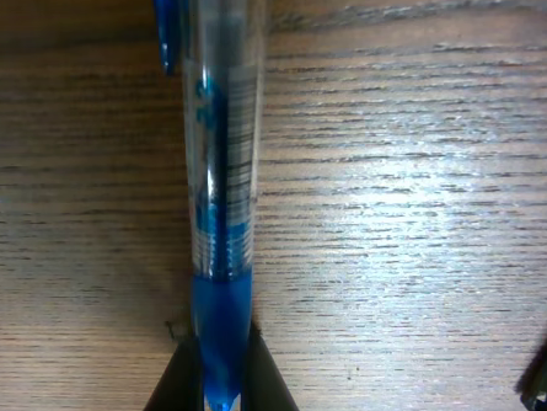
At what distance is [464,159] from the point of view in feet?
0.232

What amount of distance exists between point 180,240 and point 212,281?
1.1 cm

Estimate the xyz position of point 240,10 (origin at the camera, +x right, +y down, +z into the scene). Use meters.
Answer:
(-0.004, -0.025, 0.050)

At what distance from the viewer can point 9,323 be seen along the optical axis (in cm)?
8.8

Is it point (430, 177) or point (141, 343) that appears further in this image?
point (141, 343)

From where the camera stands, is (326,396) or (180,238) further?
(326,396)

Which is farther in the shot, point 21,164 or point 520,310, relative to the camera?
point 520,310

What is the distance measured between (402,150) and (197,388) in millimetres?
56

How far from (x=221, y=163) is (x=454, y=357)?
3.26 inches

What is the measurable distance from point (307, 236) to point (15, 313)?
0.228 feet

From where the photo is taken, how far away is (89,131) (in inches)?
2.41

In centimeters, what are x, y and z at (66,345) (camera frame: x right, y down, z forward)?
(-5.2, 3.5, 9.4)

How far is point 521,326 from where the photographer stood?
0.326 ft

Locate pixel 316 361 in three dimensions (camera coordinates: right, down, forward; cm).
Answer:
(1.1, 4.0, 10.3)

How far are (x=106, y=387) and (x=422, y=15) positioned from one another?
11.3 centimetres

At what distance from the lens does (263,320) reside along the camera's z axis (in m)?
0.093

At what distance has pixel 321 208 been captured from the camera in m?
0.074

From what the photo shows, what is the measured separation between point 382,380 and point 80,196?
0.297ft

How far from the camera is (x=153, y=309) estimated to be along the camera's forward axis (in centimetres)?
8.8

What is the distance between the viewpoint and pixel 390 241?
0.080m

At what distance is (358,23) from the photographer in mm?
56
